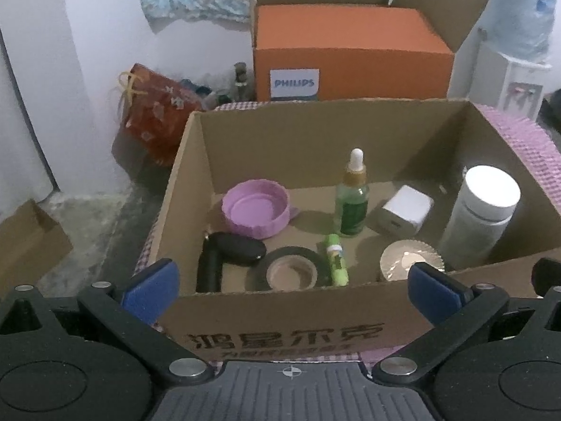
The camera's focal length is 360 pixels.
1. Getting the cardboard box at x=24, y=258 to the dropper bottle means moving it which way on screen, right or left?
Right
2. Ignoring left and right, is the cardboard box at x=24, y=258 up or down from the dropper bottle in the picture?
Down
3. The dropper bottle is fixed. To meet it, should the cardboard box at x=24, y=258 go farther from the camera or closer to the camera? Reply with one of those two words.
Closer
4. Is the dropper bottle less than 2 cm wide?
No
